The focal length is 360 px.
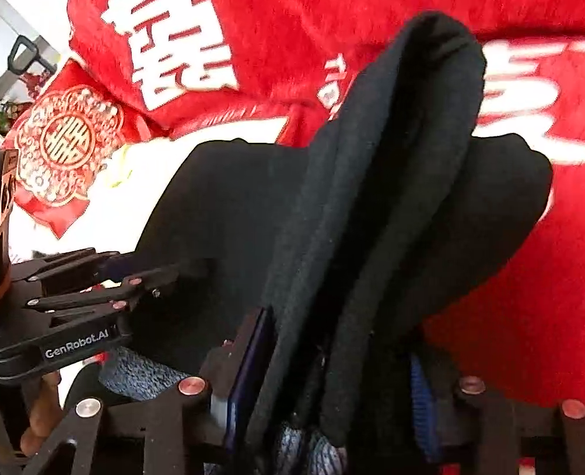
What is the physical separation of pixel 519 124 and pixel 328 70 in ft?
1.215

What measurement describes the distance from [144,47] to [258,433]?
0.833 metres

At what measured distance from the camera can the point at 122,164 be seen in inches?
30.31

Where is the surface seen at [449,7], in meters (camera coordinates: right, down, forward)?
(0.182, -0.278, 0.335)

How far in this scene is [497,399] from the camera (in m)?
0.069

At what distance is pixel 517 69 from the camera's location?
0.977 feet

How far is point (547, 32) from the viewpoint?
0.960ft

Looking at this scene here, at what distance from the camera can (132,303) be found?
0.542 feet

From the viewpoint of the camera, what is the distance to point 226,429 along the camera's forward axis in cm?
7.4

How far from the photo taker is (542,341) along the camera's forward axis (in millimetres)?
156

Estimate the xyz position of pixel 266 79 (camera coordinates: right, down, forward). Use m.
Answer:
(-0.050, -0.280, 0.595)

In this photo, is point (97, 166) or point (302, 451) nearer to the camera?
point (302, 451)

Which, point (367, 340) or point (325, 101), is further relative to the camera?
point (325, 101)

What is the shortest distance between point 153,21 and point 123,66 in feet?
0.664

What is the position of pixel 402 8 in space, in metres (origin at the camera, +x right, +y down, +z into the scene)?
(0.133, -0.293, 0.374)

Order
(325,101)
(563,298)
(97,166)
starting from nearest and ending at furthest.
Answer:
(563,298) → (325,101) → (97,166)

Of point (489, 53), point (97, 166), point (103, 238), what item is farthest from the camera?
point (97, 166)

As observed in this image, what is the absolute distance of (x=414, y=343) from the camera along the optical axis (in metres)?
0.101

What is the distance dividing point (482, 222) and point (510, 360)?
11.1 cm

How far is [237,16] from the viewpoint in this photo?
532 mm

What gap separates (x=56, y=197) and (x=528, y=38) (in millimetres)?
963

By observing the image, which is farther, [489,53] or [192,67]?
[192,67]

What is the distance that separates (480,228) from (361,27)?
17.59 inches
